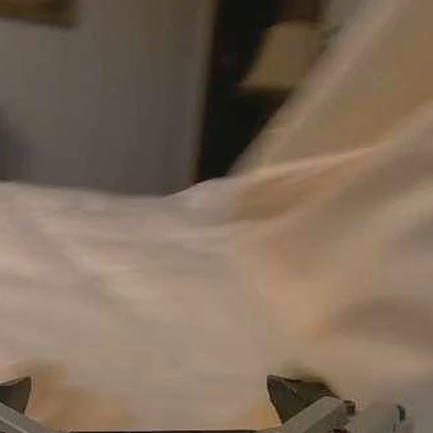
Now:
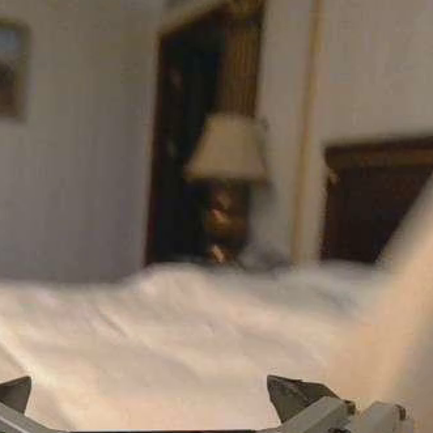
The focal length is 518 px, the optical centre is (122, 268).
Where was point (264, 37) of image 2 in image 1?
out of view
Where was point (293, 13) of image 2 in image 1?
out of view
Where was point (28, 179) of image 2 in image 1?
[78, 91]
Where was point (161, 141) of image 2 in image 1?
[218, 52]
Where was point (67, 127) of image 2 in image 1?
[119, 35]
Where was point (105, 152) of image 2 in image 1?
[158, 63]
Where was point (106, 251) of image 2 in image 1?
[155, 168]
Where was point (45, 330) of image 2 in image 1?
[93, 226]
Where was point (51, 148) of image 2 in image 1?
[103, 58]
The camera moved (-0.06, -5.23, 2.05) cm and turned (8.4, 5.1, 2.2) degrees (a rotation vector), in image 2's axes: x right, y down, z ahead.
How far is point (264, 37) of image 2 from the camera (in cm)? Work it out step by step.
Same point in image 1: out of view, so can't triangulate
Estimated depth ≈ 273.1 cm
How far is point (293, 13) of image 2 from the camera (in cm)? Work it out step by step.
Same point in image 1: out of view, so can't triangulate
Estimated depth ≈ 254.1 cm
